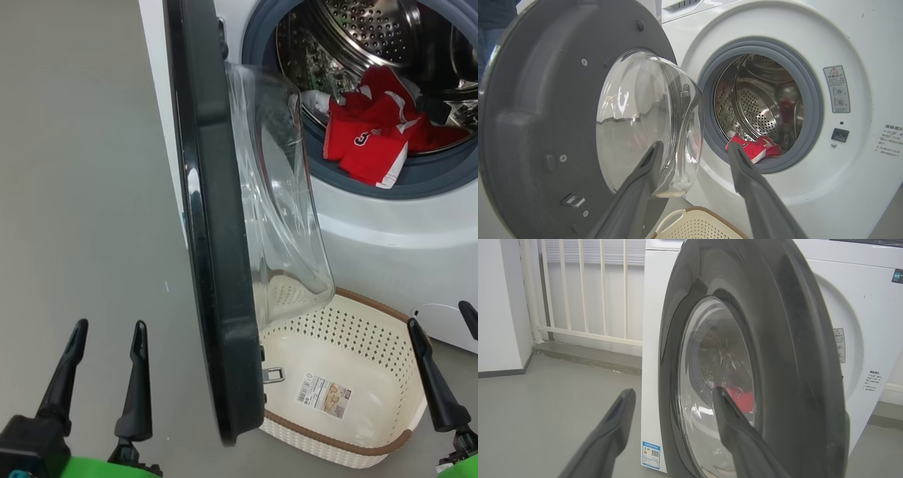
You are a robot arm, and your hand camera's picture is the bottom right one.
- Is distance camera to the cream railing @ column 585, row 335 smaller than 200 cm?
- Yes
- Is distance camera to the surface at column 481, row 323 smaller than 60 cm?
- No
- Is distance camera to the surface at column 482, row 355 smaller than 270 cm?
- Yes
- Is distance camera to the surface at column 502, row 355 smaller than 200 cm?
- Yes
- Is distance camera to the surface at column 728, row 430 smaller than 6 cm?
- No
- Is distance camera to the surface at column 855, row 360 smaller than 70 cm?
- Yes
